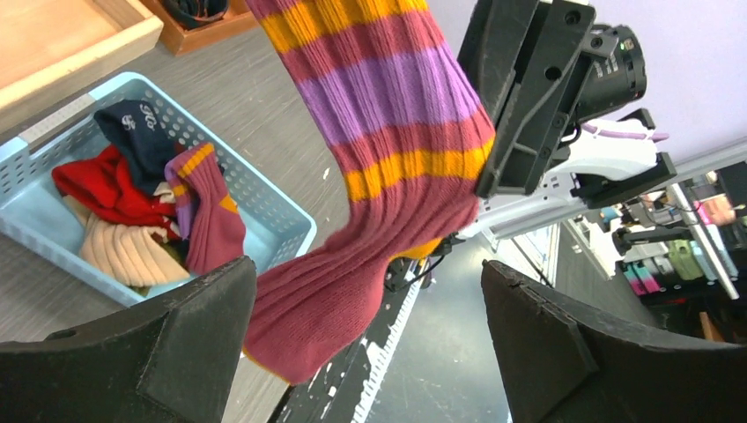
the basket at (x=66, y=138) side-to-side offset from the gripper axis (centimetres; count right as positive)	-32
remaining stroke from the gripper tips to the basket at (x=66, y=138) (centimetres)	24
